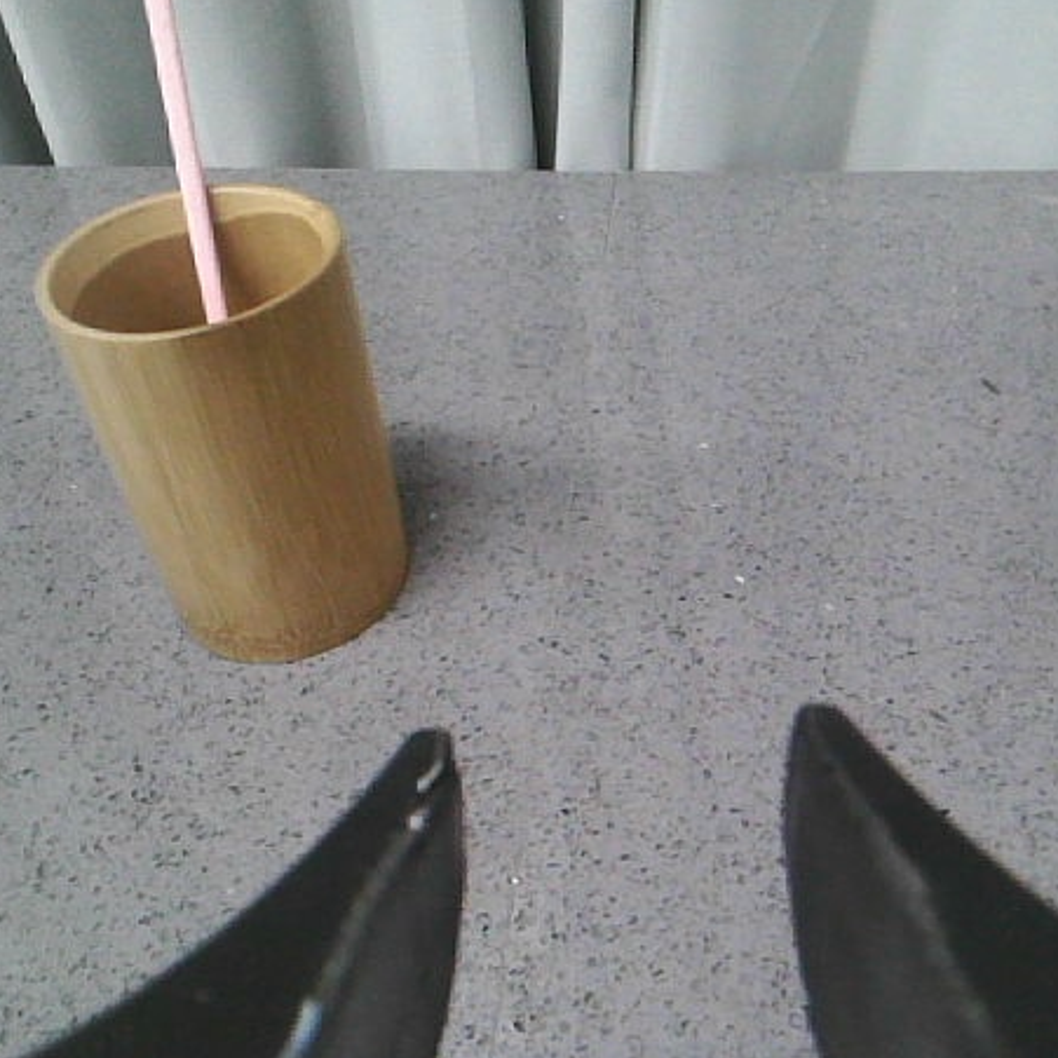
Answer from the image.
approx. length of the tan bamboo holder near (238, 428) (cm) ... 14.6
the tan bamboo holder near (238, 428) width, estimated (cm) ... 7.6
